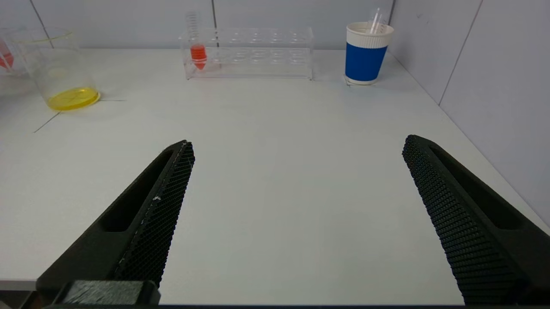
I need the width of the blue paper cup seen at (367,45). About 6.4 centimeters.
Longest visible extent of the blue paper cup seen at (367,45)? About 11.1 centimeters.
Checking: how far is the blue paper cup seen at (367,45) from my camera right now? About 45.2 centimeters.
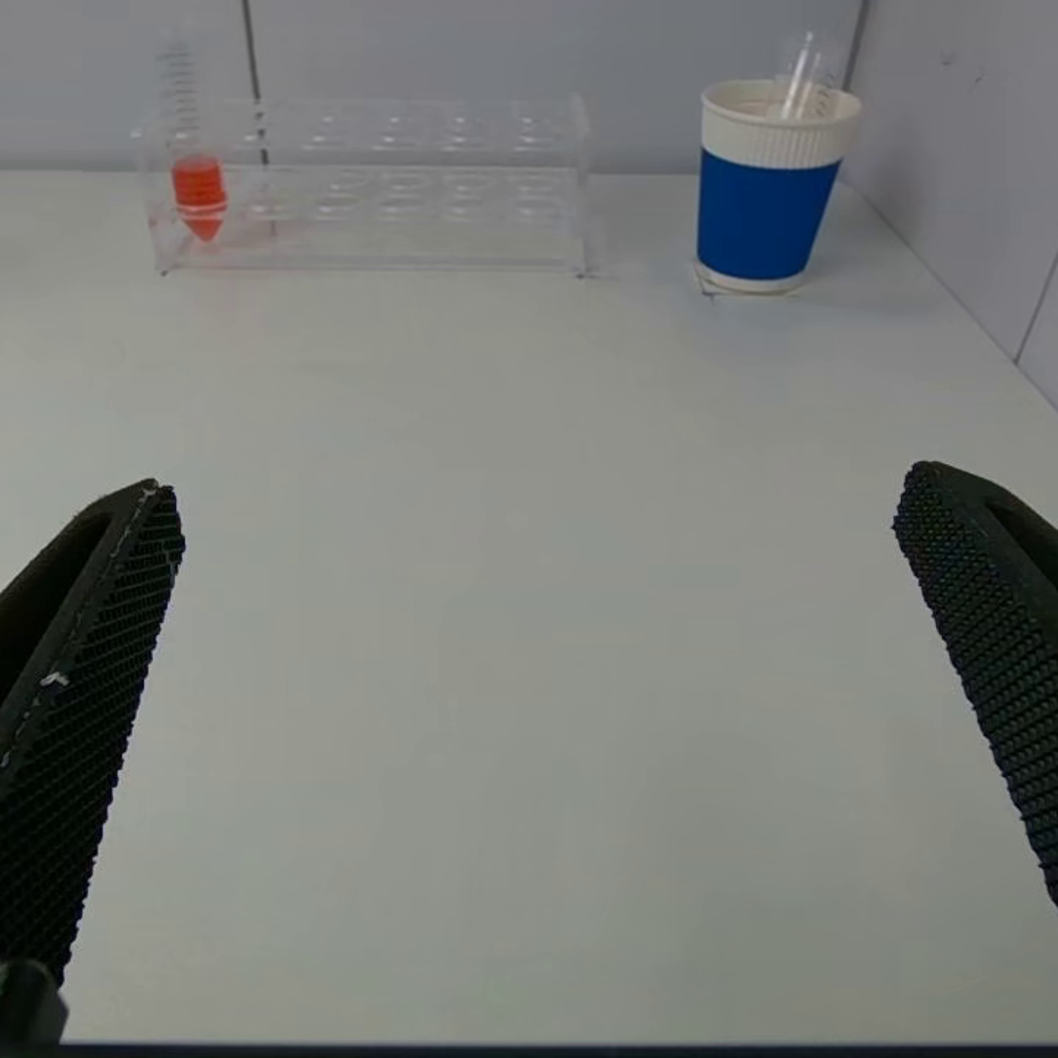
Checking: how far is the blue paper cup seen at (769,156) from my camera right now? About 45.5 centimeters.
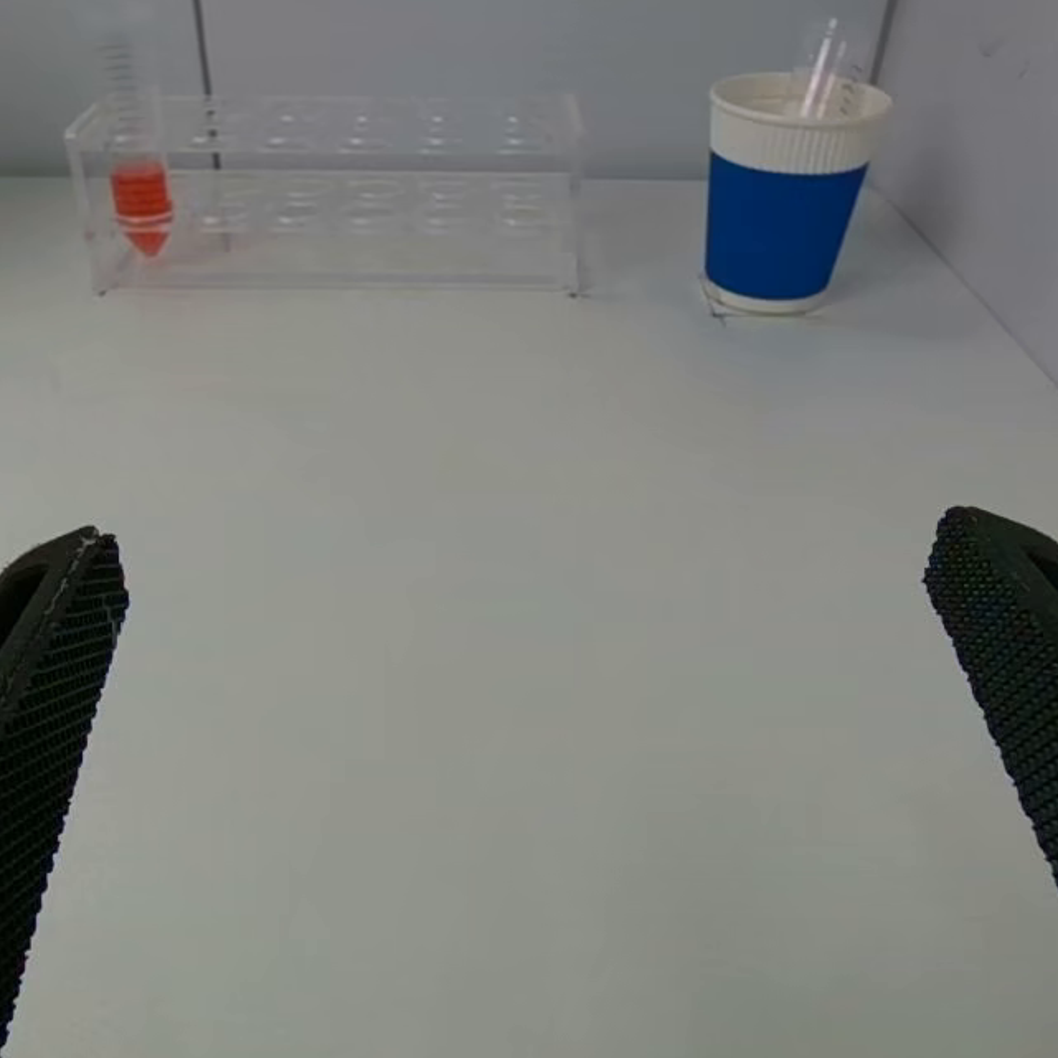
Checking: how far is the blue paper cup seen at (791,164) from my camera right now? About 45.2 centimeters.
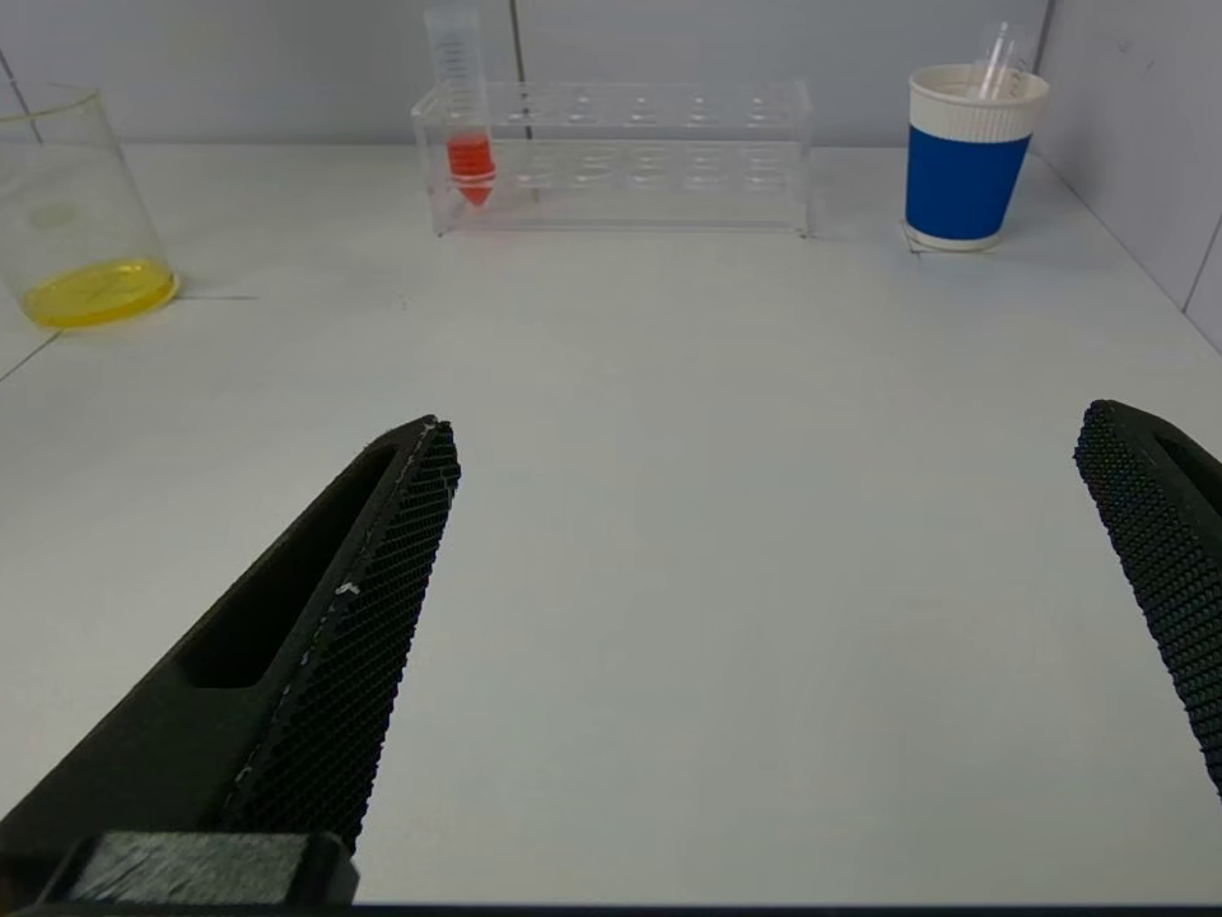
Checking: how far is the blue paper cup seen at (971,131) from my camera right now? About 45.1 centimeters.
